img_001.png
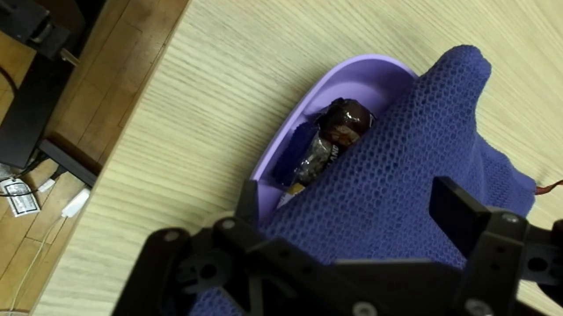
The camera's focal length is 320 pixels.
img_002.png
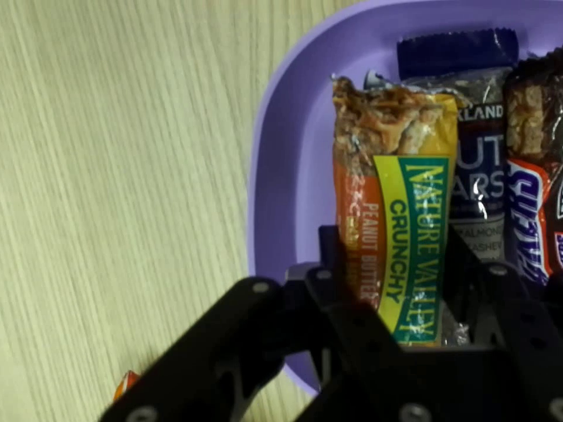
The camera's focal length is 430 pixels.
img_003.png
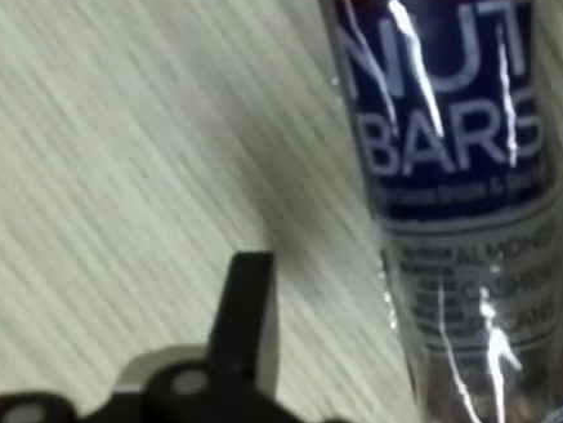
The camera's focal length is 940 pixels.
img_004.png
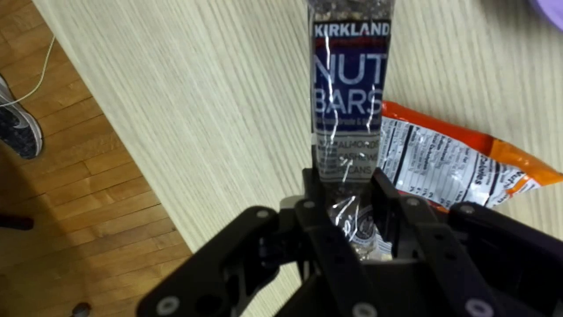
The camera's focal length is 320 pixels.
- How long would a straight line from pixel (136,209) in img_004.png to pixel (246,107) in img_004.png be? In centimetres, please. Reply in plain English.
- 107.3 centimetres or so.
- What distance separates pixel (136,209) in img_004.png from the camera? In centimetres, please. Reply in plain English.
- Pixel (136,209) in img_004.png sits about 115.6 centimetres away.
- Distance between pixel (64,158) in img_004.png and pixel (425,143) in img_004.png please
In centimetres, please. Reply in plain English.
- I get 123.3 centimetres.
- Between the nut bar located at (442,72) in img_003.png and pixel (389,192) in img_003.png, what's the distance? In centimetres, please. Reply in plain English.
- Best guess: 2.3 centimetres.
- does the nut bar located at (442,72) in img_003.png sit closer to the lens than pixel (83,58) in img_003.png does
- yep
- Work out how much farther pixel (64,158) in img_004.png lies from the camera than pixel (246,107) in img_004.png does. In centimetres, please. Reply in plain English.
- Around 87.2 centimetres deeper.
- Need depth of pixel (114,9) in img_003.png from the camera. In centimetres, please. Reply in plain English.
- Approximately 17.0 centimetres.
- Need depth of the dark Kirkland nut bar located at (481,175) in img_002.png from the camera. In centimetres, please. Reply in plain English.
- Looks like 16.4 centimetres.
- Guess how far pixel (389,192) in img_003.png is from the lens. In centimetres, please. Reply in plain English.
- 15.6 centimetres from the camera.
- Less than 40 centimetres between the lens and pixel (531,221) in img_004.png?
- yep
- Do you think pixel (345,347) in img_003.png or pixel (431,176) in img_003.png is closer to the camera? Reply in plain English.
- Pixel (431,176) in img_003.png is nearer the lens.
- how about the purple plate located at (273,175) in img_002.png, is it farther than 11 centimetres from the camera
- yep
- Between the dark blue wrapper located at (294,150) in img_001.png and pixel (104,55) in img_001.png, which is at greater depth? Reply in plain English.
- pixel (104,55) in img_001.png
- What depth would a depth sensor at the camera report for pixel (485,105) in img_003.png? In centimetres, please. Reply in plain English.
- It's 14.4 centimetres away.
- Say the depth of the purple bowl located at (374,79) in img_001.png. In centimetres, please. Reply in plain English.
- It's 24.1 centimetres away.
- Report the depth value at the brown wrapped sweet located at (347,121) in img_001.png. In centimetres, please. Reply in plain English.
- Estimated at 21.0 centimetres.
